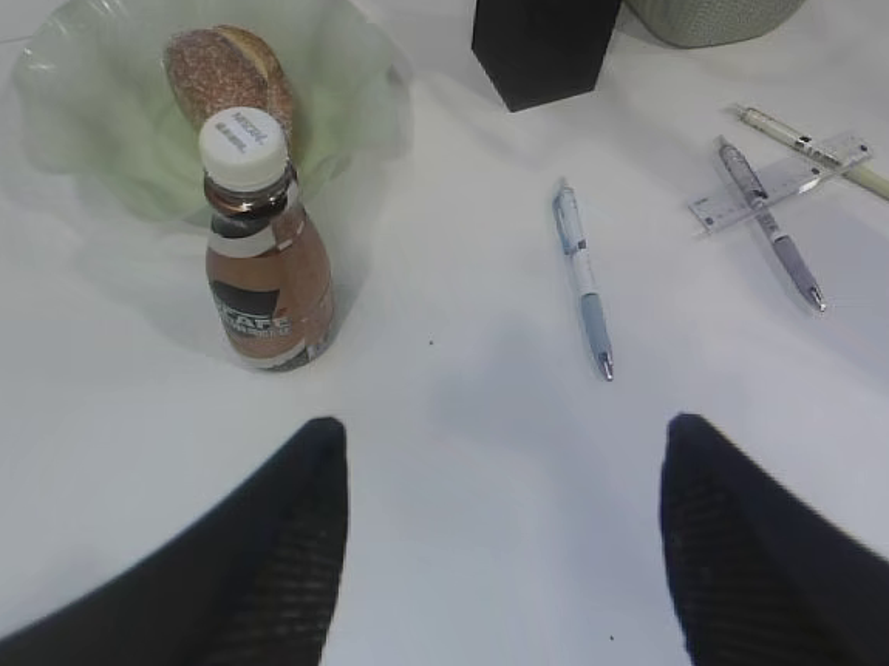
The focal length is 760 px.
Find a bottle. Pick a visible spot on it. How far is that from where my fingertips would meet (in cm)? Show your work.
Where the fingertips would meet: at (506, 469), depth ≈ 12.0 cm
Bottle: at (268, 260), depth ≈ 33.7 cm
Ahead = object depth − fingertip depth = 33.7 − 12.0 = 21.7 cm
Right of the fingertips ≈ -10.1 cm
Down from the fingertips ≈ -3.6 cm
Distance = √(ahead² + right² + down²) = √(21.7² + (-10.1)² + (-3.6)²) = 24.2 cm
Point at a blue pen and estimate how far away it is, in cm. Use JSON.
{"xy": [568, 214], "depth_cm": 49.3}
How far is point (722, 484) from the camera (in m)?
0.094
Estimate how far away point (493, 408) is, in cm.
42.5
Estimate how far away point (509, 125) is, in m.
0.543
